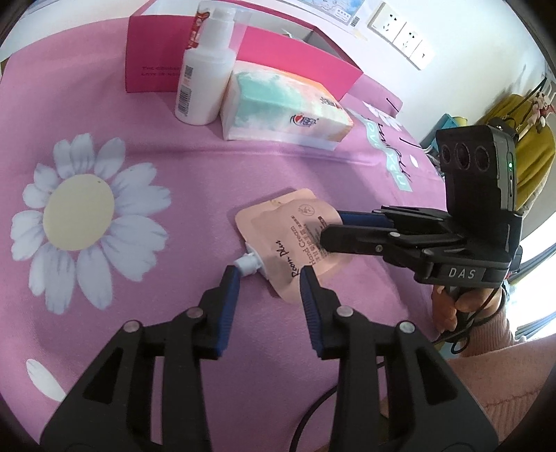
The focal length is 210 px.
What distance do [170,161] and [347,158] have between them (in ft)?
0.646

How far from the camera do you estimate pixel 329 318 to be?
0.075 meters

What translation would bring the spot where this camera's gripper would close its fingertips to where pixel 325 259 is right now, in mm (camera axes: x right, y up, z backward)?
(38, 7, -11)

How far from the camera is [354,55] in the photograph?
36.1 centimetres

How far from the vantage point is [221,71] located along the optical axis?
0.138 m

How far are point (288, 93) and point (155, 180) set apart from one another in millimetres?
128

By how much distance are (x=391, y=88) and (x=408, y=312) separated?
59.5 cm

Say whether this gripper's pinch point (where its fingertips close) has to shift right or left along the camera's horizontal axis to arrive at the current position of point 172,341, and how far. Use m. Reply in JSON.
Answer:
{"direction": "left", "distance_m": 0.033}

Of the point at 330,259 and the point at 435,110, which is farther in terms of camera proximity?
the point at 435,110

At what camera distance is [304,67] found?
0.201 meters

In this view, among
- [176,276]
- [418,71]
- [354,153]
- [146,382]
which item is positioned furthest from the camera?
[418,71]

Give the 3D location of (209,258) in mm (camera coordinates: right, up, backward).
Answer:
(-37, -24, -126)

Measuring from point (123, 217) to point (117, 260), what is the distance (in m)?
0.029

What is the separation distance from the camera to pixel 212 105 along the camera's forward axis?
0.166 meters

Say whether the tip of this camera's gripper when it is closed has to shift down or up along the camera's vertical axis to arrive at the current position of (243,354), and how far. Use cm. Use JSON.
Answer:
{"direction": "down", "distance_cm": 4.3}

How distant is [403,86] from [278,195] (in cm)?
60.8

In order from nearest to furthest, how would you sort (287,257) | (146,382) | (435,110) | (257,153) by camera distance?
(146,382) < (287,257) < (257,153) < (435,110)

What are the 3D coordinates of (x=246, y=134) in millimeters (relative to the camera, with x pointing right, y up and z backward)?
(-20, 72, -172)

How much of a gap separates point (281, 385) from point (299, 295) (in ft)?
0.201

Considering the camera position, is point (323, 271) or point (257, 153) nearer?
point (323, 271)

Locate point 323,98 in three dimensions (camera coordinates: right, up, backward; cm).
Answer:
(5.4, 11.9, -18.4)

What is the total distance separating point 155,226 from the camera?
122 millimetres

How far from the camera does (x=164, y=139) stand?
149 mm

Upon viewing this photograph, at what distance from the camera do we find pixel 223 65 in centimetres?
13.6

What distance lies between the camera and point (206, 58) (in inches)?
4.85

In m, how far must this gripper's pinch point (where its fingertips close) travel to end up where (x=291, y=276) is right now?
0.014

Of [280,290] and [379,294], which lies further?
[379,294]
